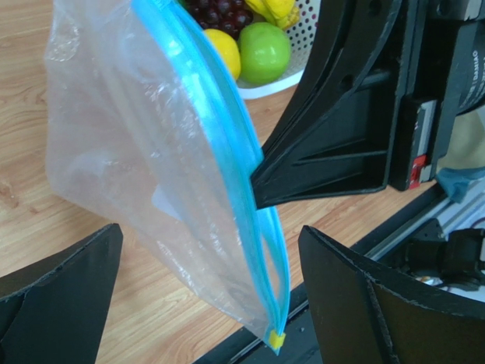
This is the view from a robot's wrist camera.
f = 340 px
Question: Camera-to-green apple range, in m? Leave out the unit.
Answer: 0.430

Question: Give the lateral move that would center the gripper on the green apple. (in m) Leave out the unit. Positive means right.
Answer: 0.067

Question: How far is the white basket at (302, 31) displaced sideways from the gripper fingers, in m? Leave out the unit. Count right as positive.
Answer: 0.130

Question: Depth reading at the white basket, in m? Leave out the unit.
Answer: 0.491

